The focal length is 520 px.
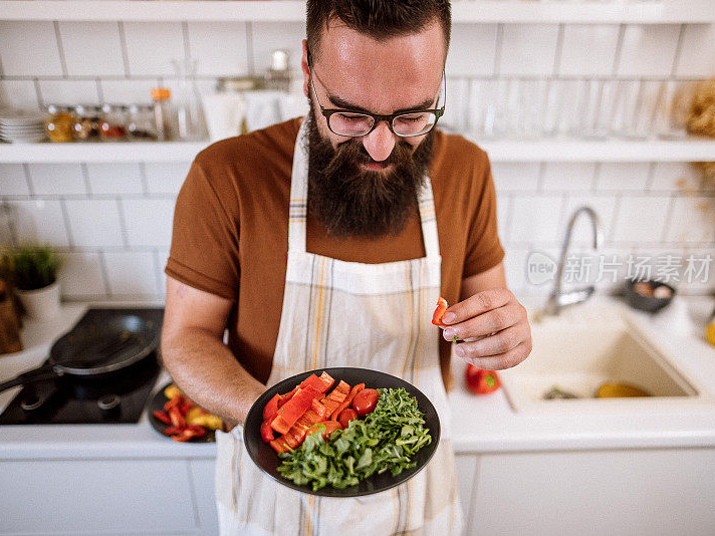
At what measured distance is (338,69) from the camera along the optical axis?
836 millimetres

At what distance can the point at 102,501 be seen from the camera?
1.32 m

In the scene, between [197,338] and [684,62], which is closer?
[197,338]

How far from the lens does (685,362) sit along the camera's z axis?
1552mm

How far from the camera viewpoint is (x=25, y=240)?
1715 mm

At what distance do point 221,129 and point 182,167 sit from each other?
35 centimetres

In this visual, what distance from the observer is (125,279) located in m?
1.81

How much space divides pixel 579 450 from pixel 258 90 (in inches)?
51.5

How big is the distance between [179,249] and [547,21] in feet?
3.46

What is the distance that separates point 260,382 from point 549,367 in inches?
44.1

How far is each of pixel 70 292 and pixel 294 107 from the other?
1.10 meters

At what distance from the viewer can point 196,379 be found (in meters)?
1.03

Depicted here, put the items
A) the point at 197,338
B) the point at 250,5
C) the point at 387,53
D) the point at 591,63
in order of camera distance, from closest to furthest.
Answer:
the point at 387,53, the point at 197,338, the point at 250,5, the point at 591,63

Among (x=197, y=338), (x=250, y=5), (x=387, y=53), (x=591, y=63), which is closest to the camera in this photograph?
(x=387, y=53)

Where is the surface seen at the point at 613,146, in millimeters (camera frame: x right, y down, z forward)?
(718, -343, 1465)

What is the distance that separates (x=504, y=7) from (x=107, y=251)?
144 centimetres

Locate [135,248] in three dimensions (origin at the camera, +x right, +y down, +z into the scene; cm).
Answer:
(-77, -7, 176)

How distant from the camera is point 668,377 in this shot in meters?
1.54

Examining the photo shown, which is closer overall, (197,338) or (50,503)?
(197,338)

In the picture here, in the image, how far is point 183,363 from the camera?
1.04 m

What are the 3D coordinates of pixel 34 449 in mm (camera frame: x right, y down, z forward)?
(-777, 436, 1227)

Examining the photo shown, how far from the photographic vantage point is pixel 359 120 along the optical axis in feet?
2.92

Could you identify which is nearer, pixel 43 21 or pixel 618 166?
pixel 43 21
